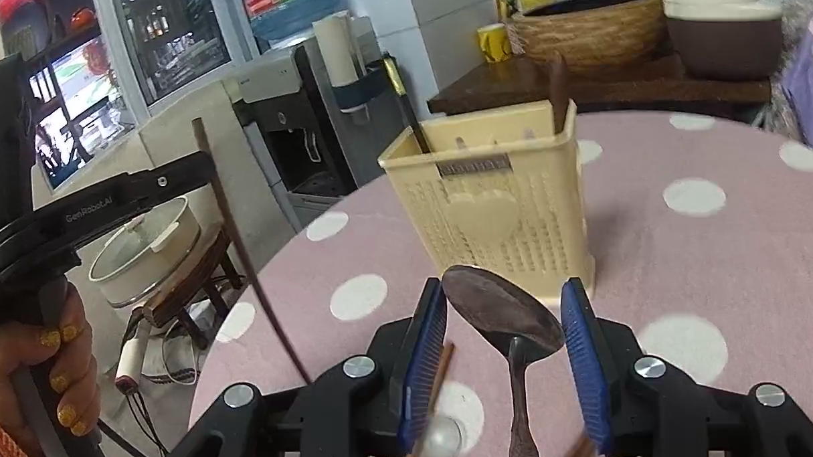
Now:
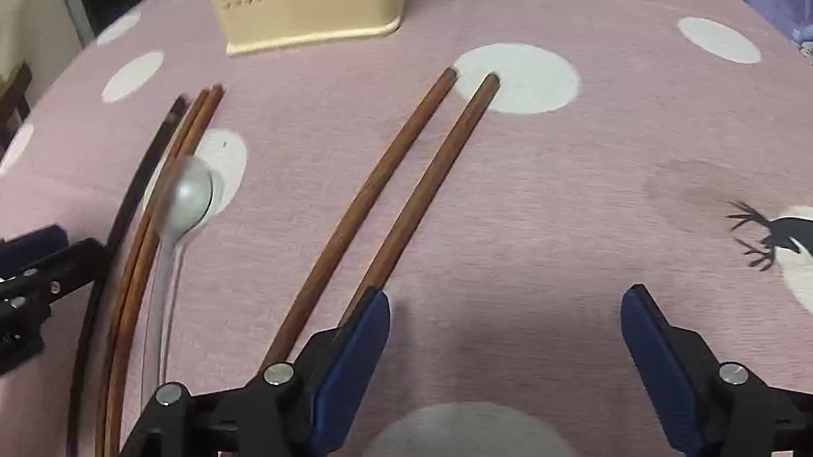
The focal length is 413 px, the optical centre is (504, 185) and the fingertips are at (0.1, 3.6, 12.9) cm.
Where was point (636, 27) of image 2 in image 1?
[780, 275]
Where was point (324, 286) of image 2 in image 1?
out of view
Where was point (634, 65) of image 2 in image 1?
[772, 325]
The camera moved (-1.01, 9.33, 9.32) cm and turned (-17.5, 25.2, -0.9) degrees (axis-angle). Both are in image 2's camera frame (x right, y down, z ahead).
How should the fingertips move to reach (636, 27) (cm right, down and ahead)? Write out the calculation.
Same point in image 1: (780, 275)
Lens distortion: too large to triangulate
Depth by eye ≈ 27.7 cm
Right of the camera ≈ 9.7 cm
Down from the camera ≈ -11.6 cm
From the fingertips = (right, down, depth) - fingertips = (9.7, -11.6, 27.7) - (0.1, 3.6, 12.9) = (9.6, -15.2, 14.8) cm
Would the fingertips close on that exact spot? no
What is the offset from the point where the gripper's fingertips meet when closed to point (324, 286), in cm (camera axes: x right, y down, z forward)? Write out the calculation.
Same point in image 1: out of view, so can't triangulate
Depth by eye ≈ 13.6 cm
Right of the camera ≈ -6.5 cm
Down from the camera ≈ 3.7 cm
From the fingertips = (right, down, depth) - fingertips = (-6.5, 3.7, 13.6) - (0.1, 3.6, 12.9) = (-6.6, 0.1, 0.7) cm
Would the fingertips close on that exact spot? no
